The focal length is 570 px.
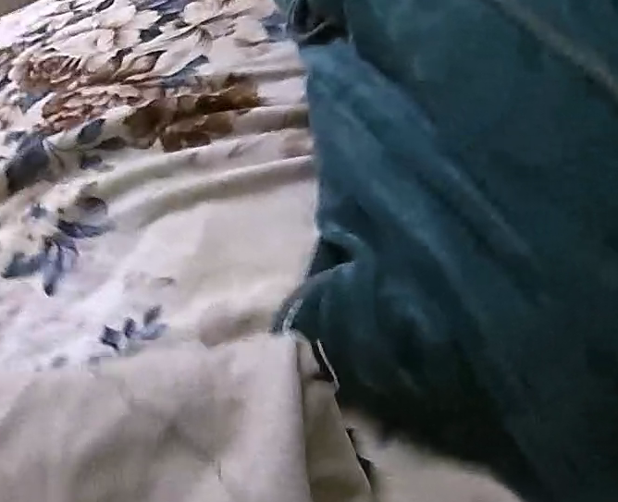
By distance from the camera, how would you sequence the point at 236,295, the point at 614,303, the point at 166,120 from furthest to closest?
the point at 166,120, the point at 236,295, the point at 614,303

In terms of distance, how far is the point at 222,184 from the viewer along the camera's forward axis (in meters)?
0.467

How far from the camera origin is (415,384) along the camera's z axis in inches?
11.61

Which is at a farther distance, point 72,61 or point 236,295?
point 72,61

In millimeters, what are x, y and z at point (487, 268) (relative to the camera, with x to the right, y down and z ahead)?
(89, 7, 279)

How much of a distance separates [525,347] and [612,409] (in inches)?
2.08

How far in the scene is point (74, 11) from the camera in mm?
822

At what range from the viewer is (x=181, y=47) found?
0.637 m

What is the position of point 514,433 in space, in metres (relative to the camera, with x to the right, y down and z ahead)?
(0.106, 0.090, 0.269)

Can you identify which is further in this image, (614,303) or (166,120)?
(166,120)

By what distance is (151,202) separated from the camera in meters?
0.470

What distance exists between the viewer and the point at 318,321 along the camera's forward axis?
0.334 meters

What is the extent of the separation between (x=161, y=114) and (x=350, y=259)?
29.8 centimetres

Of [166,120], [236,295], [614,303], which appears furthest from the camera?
[166,120]

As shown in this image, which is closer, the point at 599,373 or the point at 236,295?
the point at 599,373

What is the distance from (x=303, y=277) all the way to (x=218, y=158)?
16.7 cm

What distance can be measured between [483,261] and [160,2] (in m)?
0.663

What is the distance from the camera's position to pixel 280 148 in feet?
1.581

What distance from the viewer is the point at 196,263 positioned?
42.0cm

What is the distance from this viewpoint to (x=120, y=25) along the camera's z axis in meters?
0.725

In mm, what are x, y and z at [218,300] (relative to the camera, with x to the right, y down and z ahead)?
(-62, 34, 393)

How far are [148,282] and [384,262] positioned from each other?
0.622ft

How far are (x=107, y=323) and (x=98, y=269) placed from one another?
5.8 cm
